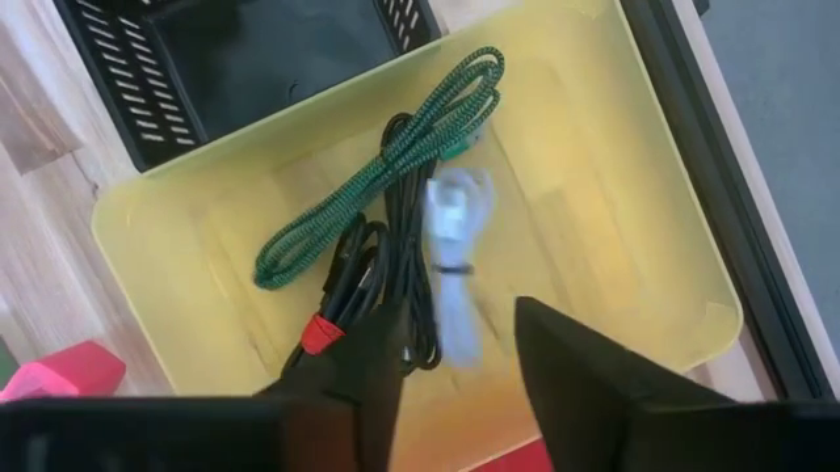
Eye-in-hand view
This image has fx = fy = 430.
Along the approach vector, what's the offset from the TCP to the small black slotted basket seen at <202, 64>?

About 0.168 meters.

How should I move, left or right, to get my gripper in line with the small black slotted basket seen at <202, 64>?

Left.

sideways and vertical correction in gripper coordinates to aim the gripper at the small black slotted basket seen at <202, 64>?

Left: 0.137 meters and up: 0.064 meters.

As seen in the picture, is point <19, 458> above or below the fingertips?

Below.

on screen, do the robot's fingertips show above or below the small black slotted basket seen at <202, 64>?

Below.

